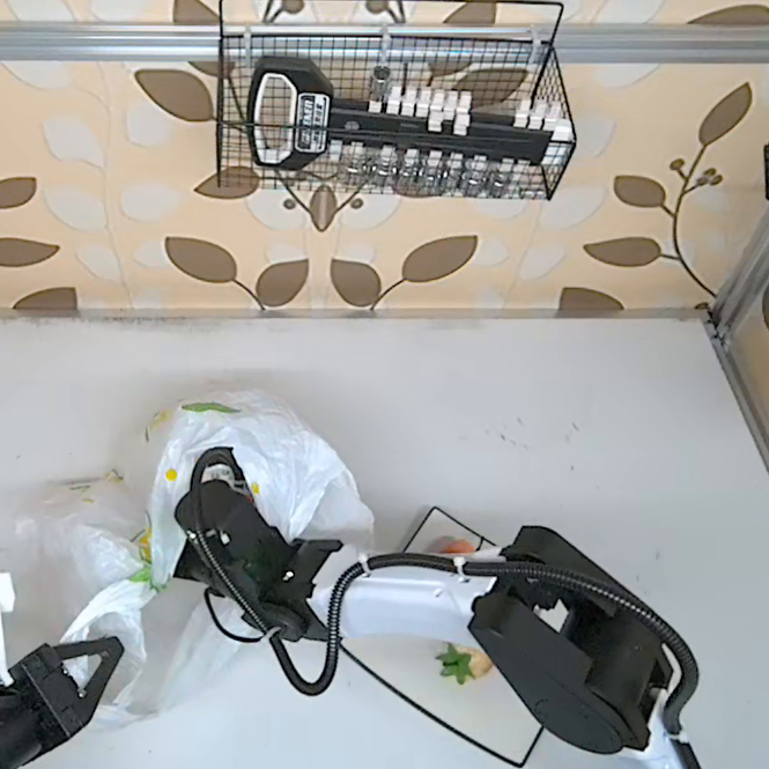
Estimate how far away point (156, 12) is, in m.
0.930
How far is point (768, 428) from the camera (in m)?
1.158
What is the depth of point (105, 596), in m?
0.691
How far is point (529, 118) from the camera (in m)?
0.836
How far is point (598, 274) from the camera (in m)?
1.208
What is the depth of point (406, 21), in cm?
93.2
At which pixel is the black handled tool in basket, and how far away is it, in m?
(295, 118), 0.859 m
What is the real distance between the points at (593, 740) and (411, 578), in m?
0.157
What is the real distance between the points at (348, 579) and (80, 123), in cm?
67.4
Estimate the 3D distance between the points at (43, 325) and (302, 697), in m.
0.747
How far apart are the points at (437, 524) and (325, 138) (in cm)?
45.2
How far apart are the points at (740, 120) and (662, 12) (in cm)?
19.2
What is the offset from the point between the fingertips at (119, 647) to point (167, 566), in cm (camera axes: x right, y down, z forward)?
3.2, -5.6, 5.9
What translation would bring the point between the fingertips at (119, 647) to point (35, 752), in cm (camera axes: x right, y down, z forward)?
-4.5, 5.0, -9.0
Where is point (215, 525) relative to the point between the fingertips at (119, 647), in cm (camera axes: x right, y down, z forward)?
7.9, -9.9, 0.9
